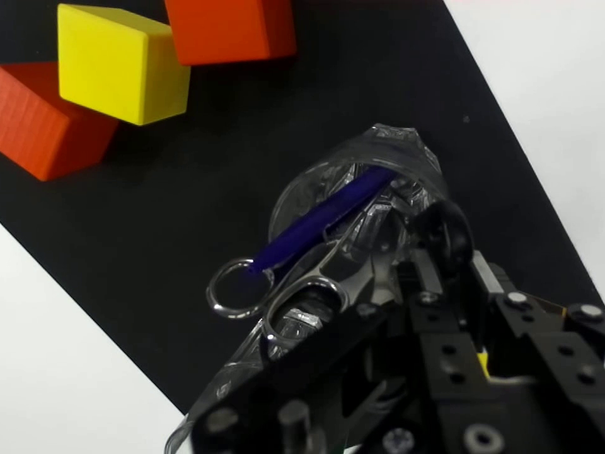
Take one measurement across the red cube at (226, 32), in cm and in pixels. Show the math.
Physical size ≈ 6.6 cm
Edges: (172, 32), (295, 32)
Apparent size = 295 − 172 = 123 px
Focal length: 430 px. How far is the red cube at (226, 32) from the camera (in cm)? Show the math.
Depth = focal length × physical size / apparent size = 430 × 6.6 / 123 = 23.1 cm
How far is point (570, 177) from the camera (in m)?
0.27
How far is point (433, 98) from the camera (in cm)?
25.9
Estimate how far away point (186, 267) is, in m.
0.34
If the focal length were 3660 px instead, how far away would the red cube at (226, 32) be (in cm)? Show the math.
Depth = focal length × physical size / apparent size = 3660 × 6.6 / 123 = 196.4 cm
